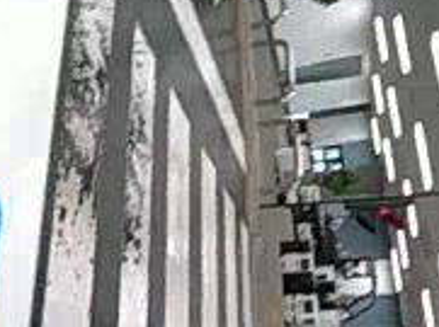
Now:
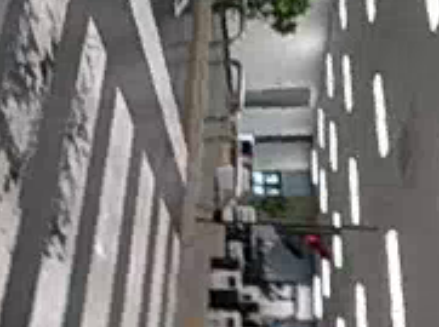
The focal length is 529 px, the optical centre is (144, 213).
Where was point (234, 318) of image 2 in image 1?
[311, 301]
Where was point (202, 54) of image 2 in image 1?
[246, 39]
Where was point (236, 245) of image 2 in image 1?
[304, 227]
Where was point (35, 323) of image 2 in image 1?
[122, 326]
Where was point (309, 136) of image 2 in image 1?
[366, 105]
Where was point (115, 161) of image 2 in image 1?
[176, 160]
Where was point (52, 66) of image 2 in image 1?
[106, 77]
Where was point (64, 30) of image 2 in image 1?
[112, 39]
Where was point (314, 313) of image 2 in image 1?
[394, 287]
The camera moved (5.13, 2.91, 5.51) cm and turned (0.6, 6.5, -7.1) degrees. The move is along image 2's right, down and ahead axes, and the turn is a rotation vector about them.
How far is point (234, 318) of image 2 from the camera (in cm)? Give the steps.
In image 1: (311, 301)
Lens distortion: small
Without the rotation = (311, 301) rotated by (-0.6, -6.5, 7.1) degrees = (235, 320)
Disparity in y = 320 - 318 = 2 px, too small to triangulate
Estimated depth ≈ 938.2 cm
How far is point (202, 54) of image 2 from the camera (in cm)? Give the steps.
In image 1: (246, 39)
Lens distortion: small
Without the rotation = (246, 39) rotated by (-0.6, -6.5, 7.1) degrees = (205, 58)
Disparity in y = 58 - 54 = 4 px, too small to triangulate
Estimated depth ≈ 771.3 cm
